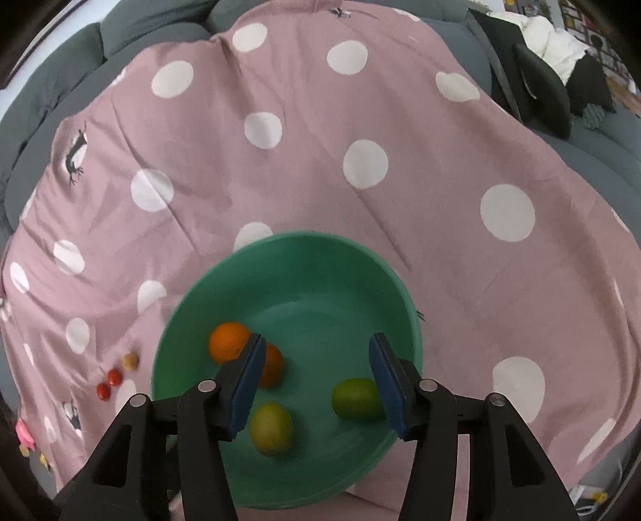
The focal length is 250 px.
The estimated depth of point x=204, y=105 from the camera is 27.0 centimetres.
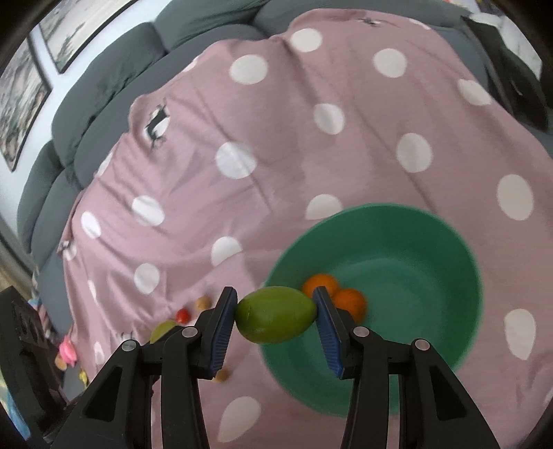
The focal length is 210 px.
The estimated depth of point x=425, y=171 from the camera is 26.7 centimetres.
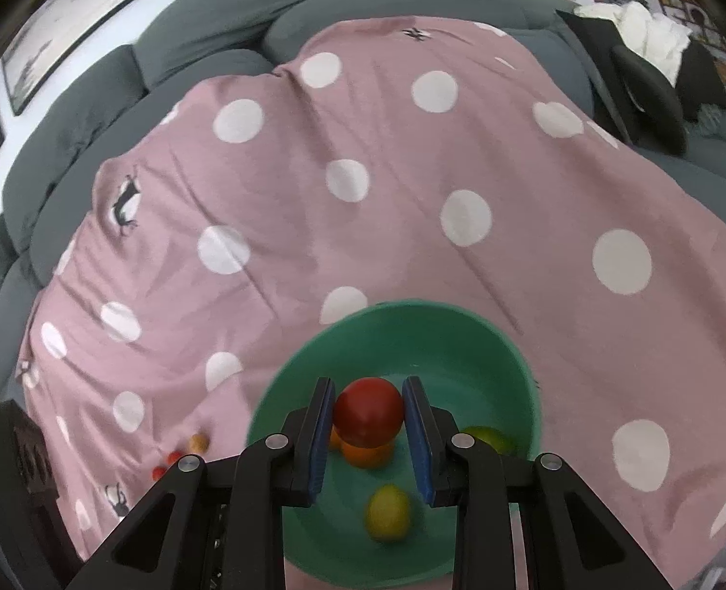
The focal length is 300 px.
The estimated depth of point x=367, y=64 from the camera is 34.1 centimetres.
